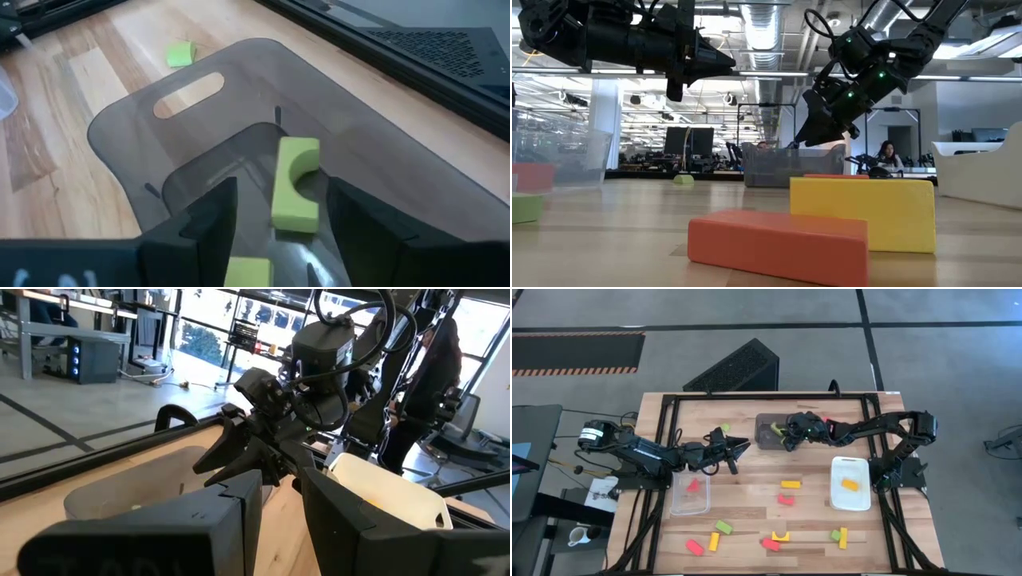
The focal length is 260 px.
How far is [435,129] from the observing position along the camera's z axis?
0.729ft

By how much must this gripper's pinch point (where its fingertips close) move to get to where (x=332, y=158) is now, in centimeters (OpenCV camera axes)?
(5.0, -0.7, 10.3)

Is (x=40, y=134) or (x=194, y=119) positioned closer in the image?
(x=194, y=119)

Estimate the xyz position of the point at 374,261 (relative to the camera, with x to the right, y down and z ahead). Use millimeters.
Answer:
(31, 32, 69)

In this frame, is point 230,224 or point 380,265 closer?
point 380,265

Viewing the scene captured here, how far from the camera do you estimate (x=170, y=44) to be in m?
0.342

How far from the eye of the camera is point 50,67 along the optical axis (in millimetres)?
340

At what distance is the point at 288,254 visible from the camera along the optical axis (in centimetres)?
17.6

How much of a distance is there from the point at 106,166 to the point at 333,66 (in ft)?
0.818

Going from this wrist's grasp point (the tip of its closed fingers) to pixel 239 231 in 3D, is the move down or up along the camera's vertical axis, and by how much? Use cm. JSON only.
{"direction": "down", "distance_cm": 4.5}

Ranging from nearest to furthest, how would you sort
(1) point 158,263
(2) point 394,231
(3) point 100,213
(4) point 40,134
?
(1) point 158,263 → (2) point 394,231 → (3) point 100,213 → (4) point 40,134

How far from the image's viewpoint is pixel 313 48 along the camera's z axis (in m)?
0.306

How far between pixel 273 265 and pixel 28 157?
0.261 metres

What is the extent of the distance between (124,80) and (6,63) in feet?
0.660

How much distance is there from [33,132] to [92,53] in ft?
0.444

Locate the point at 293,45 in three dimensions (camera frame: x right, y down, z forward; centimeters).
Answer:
(4.3, -12.0, 31.3)

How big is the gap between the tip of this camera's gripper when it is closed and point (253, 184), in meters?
0.103

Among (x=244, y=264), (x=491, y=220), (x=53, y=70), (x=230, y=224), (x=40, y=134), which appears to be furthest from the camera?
(x=53, y=70)

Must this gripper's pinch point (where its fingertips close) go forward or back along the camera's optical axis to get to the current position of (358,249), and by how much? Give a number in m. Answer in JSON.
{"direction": "back", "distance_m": 0.031}

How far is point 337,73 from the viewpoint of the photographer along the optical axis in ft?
0.909

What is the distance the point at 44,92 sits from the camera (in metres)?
0.311

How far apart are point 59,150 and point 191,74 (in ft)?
0.516

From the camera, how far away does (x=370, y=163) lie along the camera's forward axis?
207mm

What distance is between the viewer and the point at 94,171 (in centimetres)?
23.3

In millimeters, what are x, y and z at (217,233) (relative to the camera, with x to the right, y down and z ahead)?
(-12, 25, 72)

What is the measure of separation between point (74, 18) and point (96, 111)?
0.237 m
